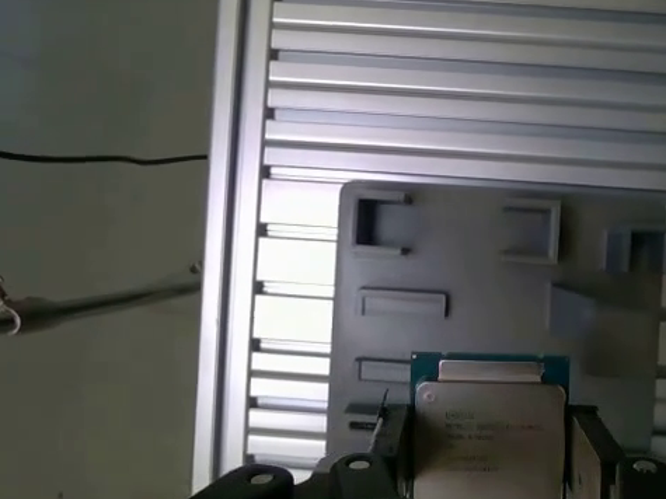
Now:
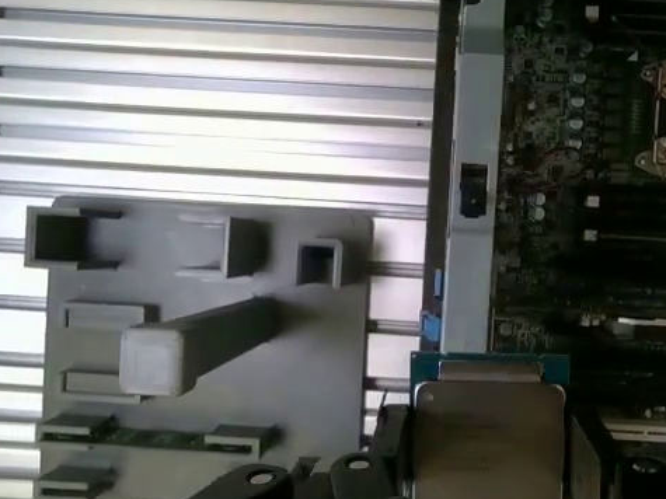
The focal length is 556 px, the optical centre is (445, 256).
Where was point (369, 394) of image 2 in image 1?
[660, 383]
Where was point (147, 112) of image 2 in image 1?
[436, 98]
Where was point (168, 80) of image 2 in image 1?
[458, 66]
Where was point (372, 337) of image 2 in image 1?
[663, 324]
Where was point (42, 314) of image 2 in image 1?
[330, 303]
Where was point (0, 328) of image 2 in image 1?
[282, 317]
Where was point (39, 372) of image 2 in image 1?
[321, 361]
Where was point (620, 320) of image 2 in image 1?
out of view
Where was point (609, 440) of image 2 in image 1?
on the gripper
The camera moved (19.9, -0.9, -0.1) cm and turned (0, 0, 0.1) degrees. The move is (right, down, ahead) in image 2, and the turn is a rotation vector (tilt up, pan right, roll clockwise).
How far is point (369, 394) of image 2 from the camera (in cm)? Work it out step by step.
Same point in image 1: (660, 383)
Lens distortion: small
With the camera's turn undone = (660, 383) rotated by (0, 0, -0.1) degrees = (660, 383)
Disparity in x = 660 − 369 = 291 px
Pixels from centre = 660 − 445 = 215 px
Depth = (focal length × move right − pixels from centre × move ahead) ÷ disparity = (556 × 19.9 − 215 × (-0.1)) ÷ 291 = (11064.4 − (-21.5)) ÷ 291 = 11085.9 ÷ 291 = 38.1 cm
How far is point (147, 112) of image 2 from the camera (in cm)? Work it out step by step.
Same point in image 1: (436, 98)
Lens distortion: small
With the camera's turn undone = (436, 98) rotated by (0, 0, -0.1) degrees = (436, 98)
Disparity in x = 436 − 147 = 289 px
Pixels from centre = 436 − 445 = -9 px
Depth = (focal length × move right − pixels from centre × move ahead) ÷ disparity = (556 × 19.9 − (-9) × (-0.1)) ÷ 289 = (11064.4 − 0.9) ÷ 289 = 11063.5 ÷ 289 = 38.3 cm
